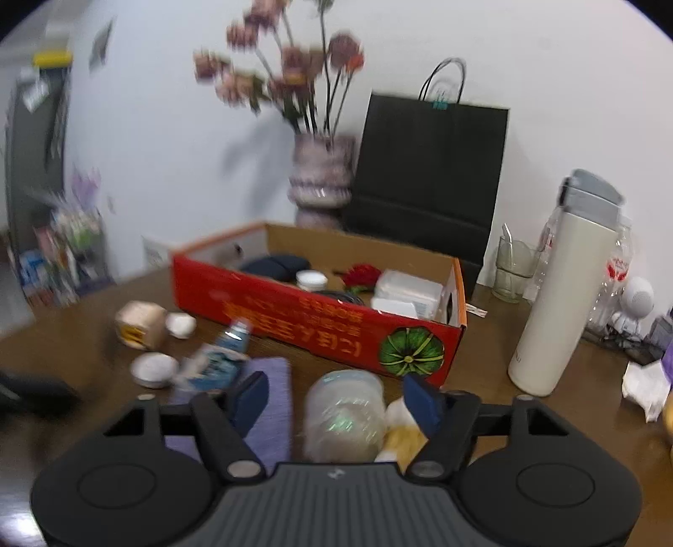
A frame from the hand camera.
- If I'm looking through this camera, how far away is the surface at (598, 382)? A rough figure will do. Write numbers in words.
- three hundred five millimetres
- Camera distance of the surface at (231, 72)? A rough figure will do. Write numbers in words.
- four hundred thirty-nine millimetres
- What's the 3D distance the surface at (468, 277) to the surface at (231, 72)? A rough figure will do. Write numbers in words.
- five hundred sixty-five millimetres
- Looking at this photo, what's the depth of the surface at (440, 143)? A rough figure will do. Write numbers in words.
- four hundred thirty millimetres
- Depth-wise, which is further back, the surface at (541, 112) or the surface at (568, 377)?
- the surface at (541, 112)
